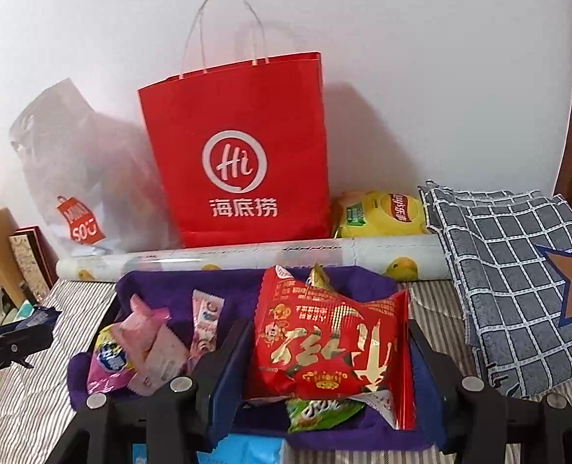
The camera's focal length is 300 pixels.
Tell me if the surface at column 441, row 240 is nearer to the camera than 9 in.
no
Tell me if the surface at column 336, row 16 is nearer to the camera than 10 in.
no
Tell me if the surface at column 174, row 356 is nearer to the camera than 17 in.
yes
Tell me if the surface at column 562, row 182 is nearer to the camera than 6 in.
no
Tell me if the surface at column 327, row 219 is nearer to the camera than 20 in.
yes
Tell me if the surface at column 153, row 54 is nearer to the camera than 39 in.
yes
